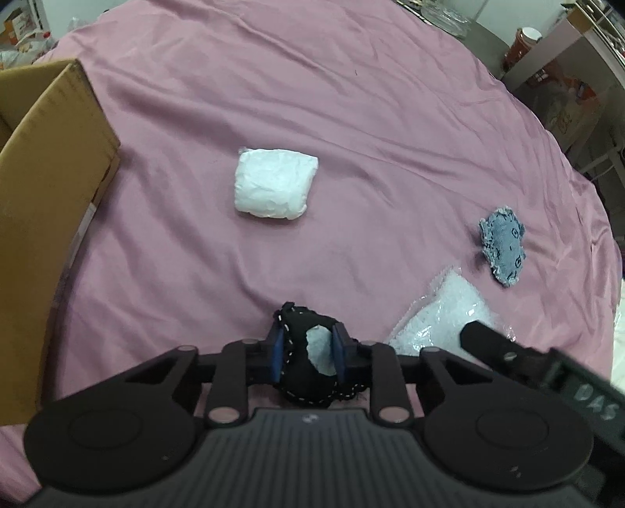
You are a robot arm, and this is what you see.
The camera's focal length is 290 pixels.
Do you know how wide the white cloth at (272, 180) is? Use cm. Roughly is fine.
4 centimetres.
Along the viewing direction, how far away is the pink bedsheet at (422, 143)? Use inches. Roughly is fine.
9 inches.
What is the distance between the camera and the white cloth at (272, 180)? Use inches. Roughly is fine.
6 inches.
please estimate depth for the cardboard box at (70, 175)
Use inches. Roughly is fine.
4 inches.
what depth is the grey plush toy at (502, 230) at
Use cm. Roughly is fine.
20 centimetres.
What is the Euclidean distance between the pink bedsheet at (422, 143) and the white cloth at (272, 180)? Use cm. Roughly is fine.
16 centimetres.
